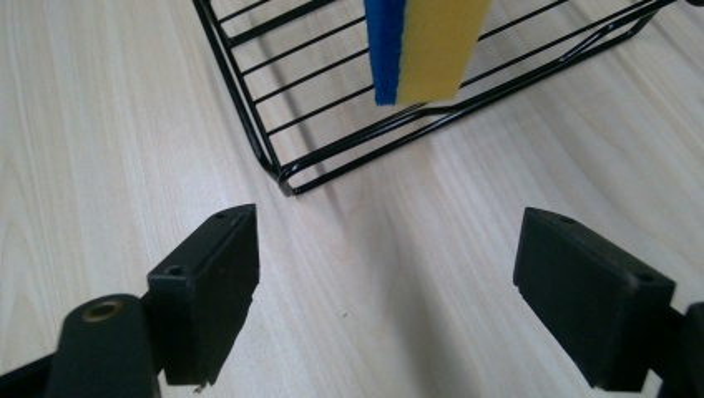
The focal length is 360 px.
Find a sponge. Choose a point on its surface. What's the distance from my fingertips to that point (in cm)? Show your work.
Where the fingertips would meet: pixel (379, 219), depth ≈ 11.2 cm
Sponge: pixel (420, 30), depth ≈ 11.1 cm
Ahead = object depth - fingertip depth = 11.1 - 11.2 = -0.1 cm
Right of the fingertips ≈ 1.3 cm
Down from the fingertips ≈ -5.8 cm
Total distance = √(ahead² + right² + down²) = √((-0.1)² + 1.3² + (-5.8)²) = 5.9 cm
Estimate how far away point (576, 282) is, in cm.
7.4
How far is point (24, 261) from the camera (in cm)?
19.3
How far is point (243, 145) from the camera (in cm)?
19.8
